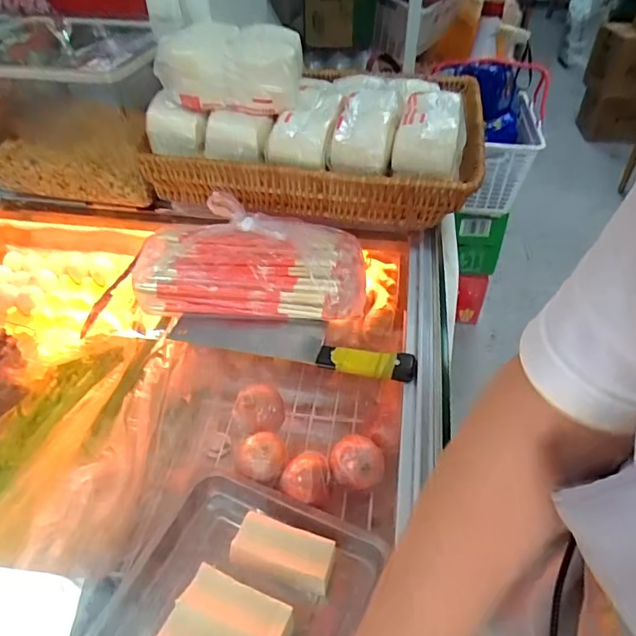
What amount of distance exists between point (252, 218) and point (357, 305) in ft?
0.542

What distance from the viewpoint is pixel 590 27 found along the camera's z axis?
2301 millimetres

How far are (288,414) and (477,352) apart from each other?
1036mm

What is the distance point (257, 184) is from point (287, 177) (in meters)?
0.048

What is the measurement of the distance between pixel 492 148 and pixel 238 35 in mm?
727

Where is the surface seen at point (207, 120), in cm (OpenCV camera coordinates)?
(-13.3, -23.6, 59.4)

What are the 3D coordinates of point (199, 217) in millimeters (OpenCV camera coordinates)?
(-179, -152, 748)

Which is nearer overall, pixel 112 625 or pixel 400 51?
pixel 112 625

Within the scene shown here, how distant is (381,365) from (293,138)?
0.271 metres

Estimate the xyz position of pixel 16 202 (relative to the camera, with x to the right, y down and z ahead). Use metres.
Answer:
(-0.471, -0.180, 0.776)

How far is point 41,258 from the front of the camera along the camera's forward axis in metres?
0.962

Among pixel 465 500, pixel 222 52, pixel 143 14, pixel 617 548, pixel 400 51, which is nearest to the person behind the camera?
pixel 617 548

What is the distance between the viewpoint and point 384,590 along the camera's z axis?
0.276 meters

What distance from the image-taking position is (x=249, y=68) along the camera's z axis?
53.7 cm

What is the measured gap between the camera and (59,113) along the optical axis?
0.733 m

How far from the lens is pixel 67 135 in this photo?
2.462ft

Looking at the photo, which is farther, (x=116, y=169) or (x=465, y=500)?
(x=116, y=169)

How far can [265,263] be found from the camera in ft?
1.887

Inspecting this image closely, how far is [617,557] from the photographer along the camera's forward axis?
221 millimetres

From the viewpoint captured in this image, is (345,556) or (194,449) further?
(194,449)

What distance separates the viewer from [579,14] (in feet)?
7.599

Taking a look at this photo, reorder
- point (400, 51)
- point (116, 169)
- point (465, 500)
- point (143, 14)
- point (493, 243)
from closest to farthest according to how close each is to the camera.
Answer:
point (465, 500)
point (116, 169)
point (143, 14)
point (400, 51)
point (493, 243)

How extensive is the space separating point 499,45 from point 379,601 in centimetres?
125.2
